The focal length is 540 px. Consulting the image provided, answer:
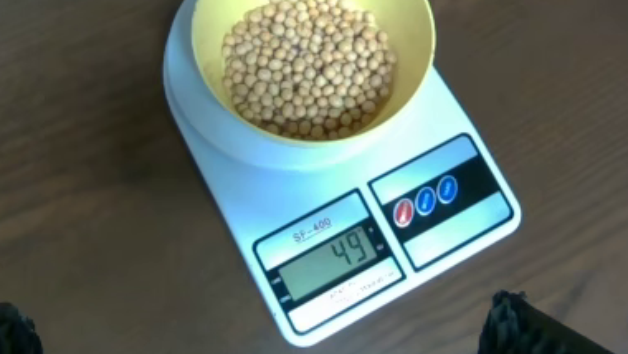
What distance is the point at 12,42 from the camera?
1.087 ft

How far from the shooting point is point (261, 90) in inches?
11.23

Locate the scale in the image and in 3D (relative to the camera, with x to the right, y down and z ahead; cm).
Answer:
[440,110], at (7.3, -3.9, 32.0)

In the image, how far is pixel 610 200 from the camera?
341mm

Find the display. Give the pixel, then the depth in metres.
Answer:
[331,257], 0.297 metres

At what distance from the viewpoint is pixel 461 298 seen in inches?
12.48

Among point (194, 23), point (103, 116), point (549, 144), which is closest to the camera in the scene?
point (194, 23)

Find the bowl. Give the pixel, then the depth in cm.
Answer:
(209, 9), 26.7 cm

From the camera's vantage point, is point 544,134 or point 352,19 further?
point 544,134

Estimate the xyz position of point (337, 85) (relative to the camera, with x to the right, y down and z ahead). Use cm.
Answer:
(1.2, -4.9, 28.9)

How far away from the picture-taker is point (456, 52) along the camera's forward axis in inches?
14.07

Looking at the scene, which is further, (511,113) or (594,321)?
(511,113)

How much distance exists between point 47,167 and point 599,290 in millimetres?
331

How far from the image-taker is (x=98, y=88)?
32.8 cm

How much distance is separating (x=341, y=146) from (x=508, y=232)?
12.0cm

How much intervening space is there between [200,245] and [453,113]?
0.545 feet

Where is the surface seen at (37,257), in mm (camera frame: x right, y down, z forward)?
(-160, 47, 299)

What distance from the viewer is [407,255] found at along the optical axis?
0.304 m

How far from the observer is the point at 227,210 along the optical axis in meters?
0.294

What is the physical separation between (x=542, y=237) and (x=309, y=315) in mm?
147
